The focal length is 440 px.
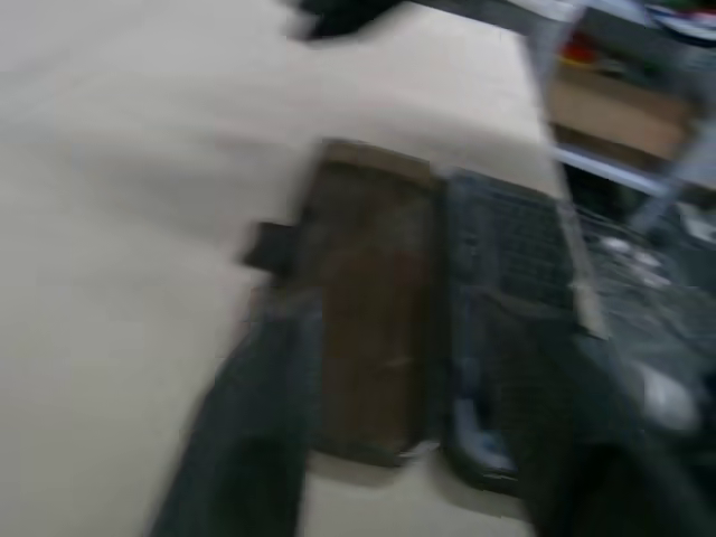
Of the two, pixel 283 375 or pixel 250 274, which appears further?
pixel 250 274

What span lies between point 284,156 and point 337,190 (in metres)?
0.047

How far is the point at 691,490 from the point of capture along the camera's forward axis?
0.209ft

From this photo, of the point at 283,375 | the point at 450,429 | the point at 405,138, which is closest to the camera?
the point at 283,375

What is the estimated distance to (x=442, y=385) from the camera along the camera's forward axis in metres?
0.187

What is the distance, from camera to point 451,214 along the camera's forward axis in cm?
26.4

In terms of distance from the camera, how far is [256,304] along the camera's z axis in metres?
0.203

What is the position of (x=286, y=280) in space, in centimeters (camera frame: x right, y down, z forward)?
(-3.4, 0.5, 21.0)

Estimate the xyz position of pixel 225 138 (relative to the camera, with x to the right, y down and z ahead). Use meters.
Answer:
(-0.086, -0.085, 0.282)

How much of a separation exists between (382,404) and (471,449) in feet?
0.124

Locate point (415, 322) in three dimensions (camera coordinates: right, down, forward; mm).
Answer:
(27, 25, 211)

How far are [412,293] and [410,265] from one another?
0.065 ft

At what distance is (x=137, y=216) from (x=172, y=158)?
54 mm

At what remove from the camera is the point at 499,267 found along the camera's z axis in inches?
9.42

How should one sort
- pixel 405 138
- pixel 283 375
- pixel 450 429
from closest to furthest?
pixel 283 375 < pixel 450 429 < pixel 405 138

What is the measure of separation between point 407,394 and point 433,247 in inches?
3.85

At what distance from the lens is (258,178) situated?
0.863ft

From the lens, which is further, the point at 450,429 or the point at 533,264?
the point at 533,264

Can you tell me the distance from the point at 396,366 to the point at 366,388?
0.018 metres

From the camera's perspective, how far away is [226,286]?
8.06 inches

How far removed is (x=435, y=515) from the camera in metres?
0.158

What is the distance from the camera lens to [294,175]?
0.275 metres

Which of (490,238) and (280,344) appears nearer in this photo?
(280,344)
